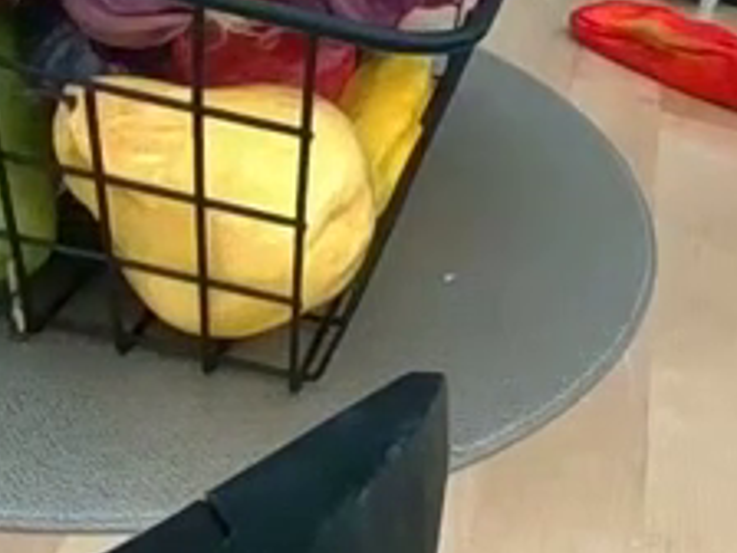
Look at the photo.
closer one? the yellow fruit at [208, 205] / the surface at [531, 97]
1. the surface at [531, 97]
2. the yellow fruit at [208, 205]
2.
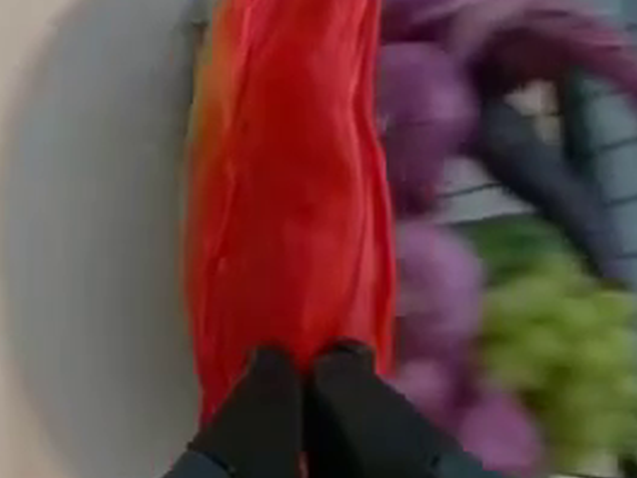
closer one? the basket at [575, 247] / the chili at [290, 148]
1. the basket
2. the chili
2.
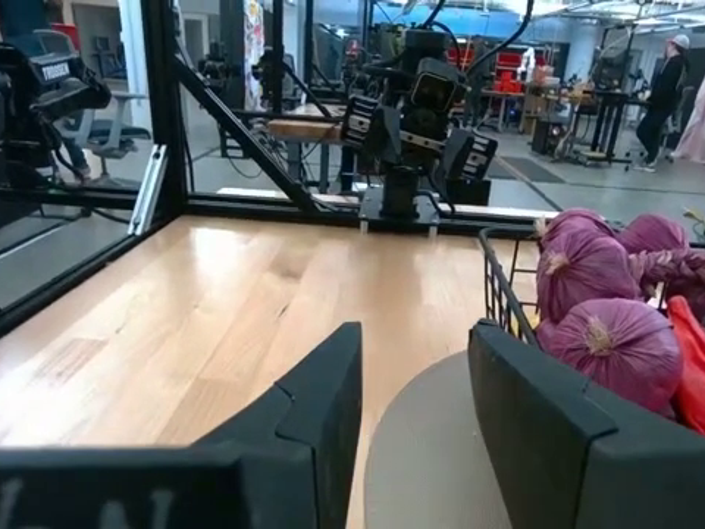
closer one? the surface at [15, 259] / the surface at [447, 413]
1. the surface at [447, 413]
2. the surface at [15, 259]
1.
